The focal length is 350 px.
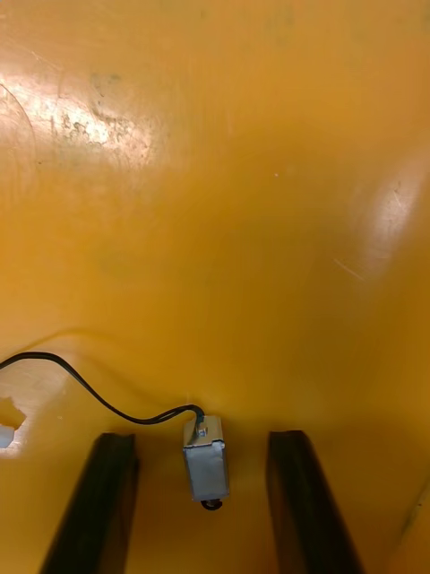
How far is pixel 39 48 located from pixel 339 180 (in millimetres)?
74

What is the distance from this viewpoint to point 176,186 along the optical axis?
0.275 feet

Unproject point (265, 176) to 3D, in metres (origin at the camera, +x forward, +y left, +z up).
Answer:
(0.085, -0.014, 0.025)

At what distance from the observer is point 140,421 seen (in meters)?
0.100

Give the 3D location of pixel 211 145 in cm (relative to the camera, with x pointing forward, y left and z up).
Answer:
(8.2, -0.1, 3.1)

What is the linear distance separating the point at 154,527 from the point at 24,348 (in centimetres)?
7.1

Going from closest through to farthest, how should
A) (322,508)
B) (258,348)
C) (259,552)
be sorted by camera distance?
1. (322,508)
2. (258,348)
3. (259,552)

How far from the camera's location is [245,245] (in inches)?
3.51

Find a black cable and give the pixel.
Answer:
[91, 391]

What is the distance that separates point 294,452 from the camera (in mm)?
89

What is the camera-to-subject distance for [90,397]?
97mm

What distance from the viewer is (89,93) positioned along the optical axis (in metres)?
0.077

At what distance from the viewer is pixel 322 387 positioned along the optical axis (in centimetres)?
10.2

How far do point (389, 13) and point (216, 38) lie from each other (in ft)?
0.129

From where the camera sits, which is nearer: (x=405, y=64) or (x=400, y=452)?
(x=405, y=64)

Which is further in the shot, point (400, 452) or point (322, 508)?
point (400, 452)

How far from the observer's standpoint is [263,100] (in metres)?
0.080

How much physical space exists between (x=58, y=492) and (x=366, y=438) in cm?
9.5
